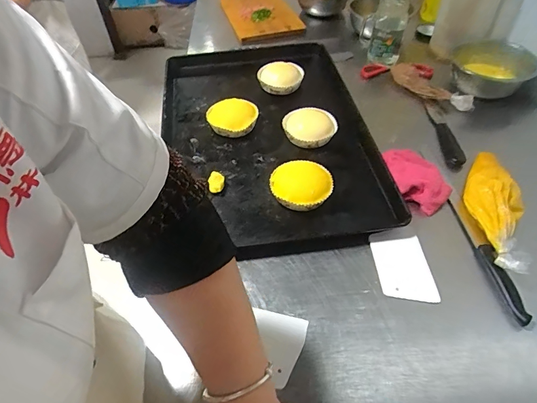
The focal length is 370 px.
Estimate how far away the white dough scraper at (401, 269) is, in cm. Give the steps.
Endpoints: (370, 242), (440, 301)
True span ≈ 14.0 cm
Span in the image = √((440 − 370)² + (301 − 242)²) = 92 px
Depth = focal length × true span / span in the image = 370 × 14.0 / 92 = 56.3 cm
